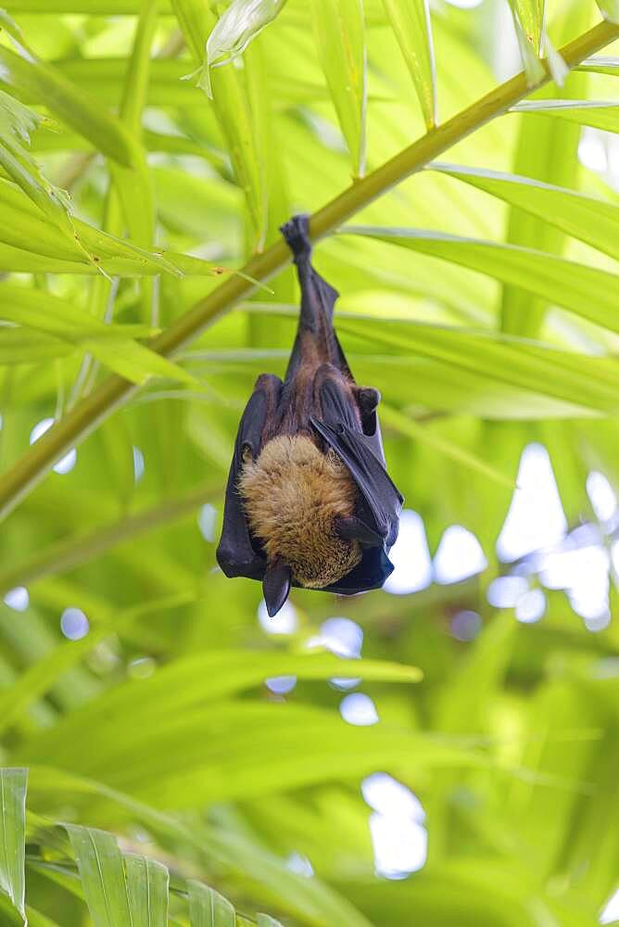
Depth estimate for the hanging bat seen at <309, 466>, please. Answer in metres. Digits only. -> 1.187
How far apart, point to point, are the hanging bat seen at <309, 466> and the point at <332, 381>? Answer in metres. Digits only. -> 0.067
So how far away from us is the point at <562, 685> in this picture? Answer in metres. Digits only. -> 1.780
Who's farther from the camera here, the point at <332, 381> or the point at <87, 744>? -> point at <87, 744>
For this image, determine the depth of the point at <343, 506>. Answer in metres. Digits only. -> 1.178
